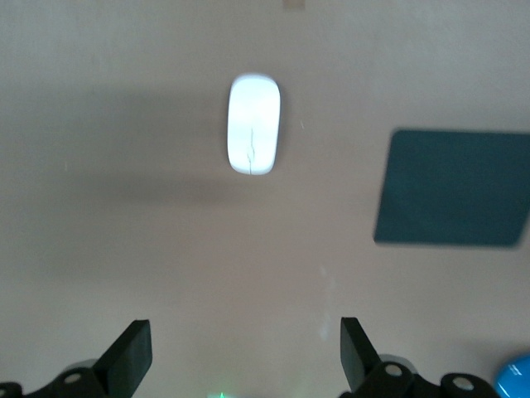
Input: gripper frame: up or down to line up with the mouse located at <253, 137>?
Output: up
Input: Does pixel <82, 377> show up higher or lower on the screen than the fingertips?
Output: lower
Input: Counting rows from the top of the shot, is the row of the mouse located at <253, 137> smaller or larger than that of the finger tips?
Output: smaller
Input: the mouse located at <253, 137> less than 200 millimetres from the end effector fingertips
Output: no
